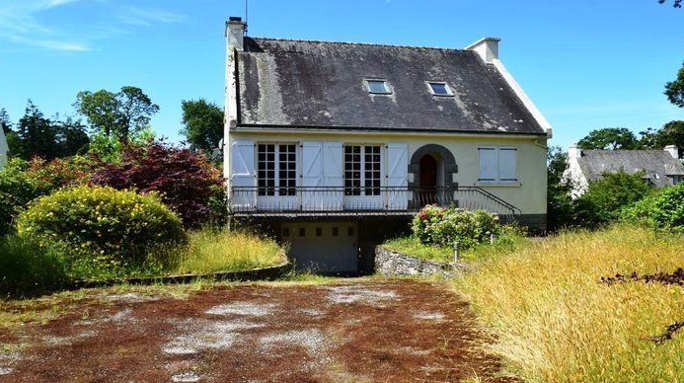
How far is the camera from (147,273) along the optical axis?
964cm

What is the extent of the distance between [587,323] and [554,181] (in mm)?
17589

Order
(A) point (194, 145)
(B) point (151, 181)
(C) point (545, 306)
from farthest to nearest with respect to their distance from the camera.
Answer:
(A) point (194, 145), (B) point (151, 181), (C) point (545, 306)

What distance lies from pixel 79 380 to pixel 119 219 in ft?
18.8

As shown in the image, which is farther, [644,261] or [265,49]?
[265,49]

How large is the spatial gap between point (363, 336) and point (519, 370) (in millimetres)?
1856

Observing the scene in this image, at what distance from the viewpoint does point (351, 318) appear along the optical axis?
689cm

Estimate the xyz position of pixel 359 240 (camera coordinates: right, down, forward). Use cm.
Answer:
(54, 147, 1711)

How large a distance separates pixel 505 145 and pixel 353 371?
48.0ft

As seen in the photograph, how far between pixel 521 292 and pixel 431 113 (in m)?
12.3

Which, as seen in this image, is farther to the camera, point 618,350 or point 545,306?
point 545,306

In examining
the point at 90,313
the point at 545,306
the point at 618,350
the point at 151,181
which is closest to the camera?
the point at 618,350

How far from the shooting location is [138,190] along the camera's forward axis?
13879 millimetres

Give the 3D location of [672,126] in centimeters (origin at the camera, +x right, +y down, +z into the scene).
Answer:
(2790, -546, 4794)

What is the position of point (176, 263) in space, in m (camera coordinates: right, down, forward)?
(-2.97, 1.28, 10.15)

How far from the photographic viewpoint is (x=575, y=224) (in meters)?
19.8

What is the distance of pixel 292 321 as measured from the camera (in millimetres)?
6743

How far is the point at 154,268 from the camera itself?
9.85 metres

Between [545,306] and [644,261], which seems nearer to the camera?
[545,306]

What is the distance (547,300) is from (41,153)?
3582 cm

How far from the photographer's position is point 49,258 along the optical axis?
9135 millimetres

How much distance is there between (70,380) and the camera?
463 centimetres

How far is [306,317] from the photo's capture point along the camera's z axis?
22.8ft
